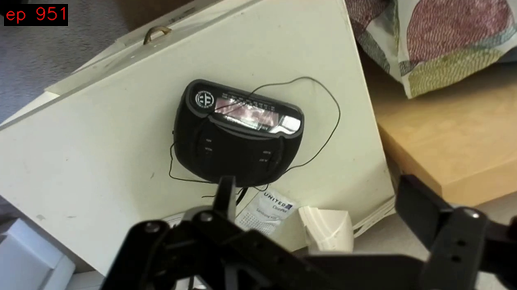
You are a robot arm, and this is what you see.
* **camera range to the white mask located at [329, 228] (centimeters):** 40
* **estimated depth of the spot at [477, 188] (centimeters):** 34
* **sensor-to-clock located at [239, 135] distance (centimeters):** 31
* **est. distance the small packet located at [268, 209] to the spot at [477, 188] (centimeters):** 25
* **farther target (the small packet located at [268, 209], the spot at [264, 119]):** small packet located at [268, 209]
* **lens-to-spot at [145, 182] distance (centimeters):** 38
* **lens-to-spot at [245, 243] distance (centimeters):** 9
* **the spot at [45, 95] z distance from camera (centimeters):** 49
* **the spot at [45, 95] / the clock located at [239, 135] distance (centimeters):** 38
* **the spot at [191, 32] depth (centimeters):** 30
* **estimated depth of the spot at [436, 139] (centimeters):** 40
